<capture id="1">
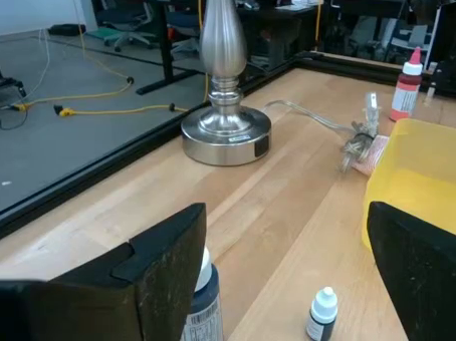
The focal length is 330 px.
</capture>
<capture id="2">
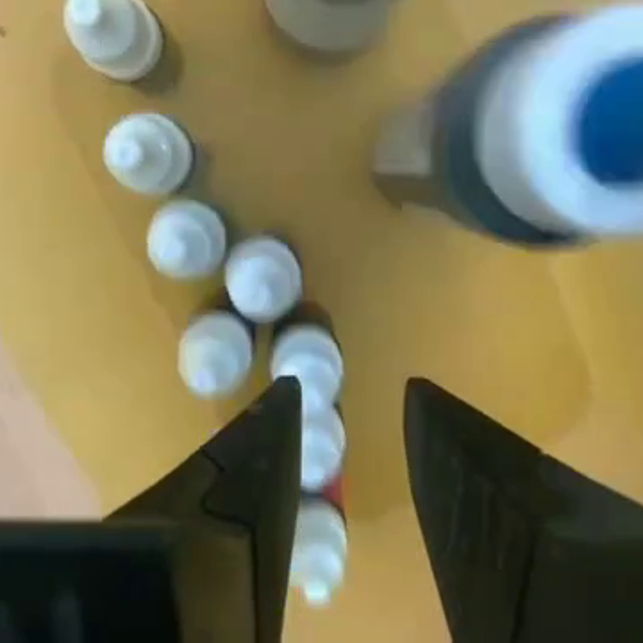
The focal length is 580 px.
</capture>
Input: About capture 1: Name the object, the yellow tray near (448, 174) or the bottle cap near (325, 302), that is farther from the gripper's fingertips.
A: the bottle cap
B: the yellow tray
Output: B
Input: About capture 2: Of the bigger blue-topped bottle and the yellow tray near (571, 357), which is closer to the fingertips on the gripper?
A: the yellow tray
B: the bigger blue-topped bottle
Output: B
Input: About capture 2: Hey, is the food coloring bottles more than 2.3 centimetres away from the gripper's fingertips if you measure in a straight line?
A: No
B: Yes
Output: B
